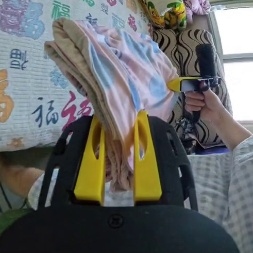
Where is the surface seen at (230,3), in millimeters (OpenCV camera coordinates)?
(1533, -1662, 1251)

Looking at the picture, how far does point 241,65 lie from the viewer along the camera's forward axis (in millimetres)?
1412

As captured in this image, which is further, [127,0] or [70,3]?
[127,0]

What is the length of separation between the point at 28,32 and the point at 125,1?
89.8 centimetres

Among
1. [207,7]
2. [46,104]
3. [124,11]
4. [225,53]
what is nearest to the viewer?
[46,104]

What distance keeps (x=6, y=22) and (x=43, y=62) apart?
8.61 inches

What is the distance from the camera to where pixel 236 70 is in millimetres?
1458

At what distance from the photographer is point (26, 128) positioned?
436mm

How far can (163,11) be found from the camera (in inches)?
40.38

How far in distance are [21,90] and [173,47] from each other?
140.1 centimetres

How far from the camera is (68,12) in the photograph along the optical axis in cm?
50.5

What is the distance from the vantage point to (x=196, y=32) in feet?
4.000

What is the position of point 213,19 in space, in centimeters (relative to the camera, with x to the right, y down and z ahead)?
(119.3, -137.2, 138.3)

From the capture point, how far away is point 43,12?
1.345 ft

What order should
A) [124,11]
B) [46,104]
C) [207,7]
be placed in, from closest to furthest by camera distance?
[46,104] < [124,11] < [207,7]

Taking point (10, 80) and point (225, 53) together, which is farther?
point (225, 53)

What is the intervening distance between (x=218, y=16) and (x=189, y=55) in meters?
1.106

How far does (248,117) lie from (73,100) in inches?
78.10

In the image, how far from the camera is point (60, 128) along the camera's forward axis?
0.559 metres

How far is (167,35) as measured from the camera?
129.3 centimetres

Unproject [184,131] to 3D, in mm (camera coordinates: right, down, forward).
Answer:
(569, 60, 1361)

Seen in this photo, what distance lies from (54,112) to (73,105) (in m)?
0.098

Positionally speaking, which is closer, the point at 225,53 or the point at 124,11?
the point at 124,11
